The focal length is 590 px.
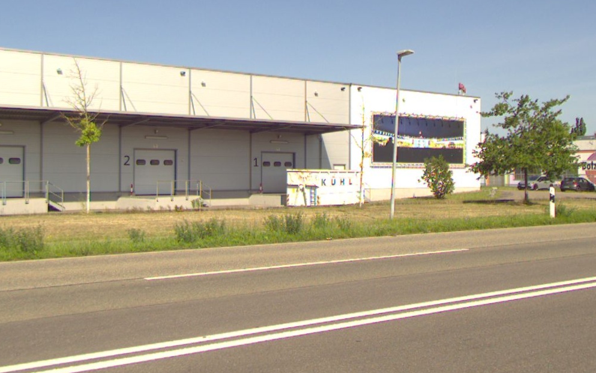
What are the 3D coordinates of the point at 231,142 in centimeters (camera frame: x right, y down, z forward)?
(-489, -308, 4262)

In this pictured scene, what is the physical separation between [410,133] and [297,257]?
4476cm

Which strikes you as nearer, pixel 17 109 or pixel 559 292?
pixel 559 292

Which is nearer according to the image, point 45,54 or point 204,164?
point 45,54

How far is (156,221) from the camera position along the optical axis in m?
16.1

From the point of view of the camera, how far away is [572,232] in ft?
47.3

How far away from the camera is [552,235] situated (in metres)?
13.7

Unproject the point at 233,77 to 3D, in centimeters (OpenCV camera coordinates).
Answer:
(-479, -763, 4261)

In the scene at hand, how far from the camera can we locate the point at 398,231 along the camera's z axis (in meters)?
14.6

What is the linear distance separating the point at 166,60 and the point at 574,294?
118 ft

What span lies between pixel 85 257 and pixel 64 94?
94.5 ft

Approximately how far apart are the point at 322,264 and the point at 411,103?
45.8 m

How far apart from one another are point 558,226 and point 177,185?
28123 mm

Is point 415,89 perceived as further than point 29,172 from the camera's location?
Yes

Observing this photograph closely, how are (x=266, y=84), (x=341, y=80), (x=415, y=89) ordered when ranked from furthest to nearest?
(x=415, y=89)
(x=341, y=80)
(x=266, y=84)

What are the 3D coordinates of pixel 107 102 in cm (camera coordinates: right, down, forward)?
(-1237, -523, 3710)

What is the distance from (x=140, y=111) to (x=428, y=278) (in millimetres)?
28167

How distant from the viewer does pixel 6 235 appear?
10.4 metres

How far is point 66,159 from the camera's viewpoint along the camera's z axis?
35669 millimetres

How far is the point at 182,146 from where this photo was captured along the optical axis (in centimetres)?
4039

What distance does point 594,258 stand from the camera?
32.1 ft

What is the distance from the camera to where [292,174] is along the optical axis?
1570 inches

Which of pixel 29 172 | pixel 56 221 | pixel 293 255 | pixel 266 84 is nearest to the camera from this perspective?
pixel 293 255
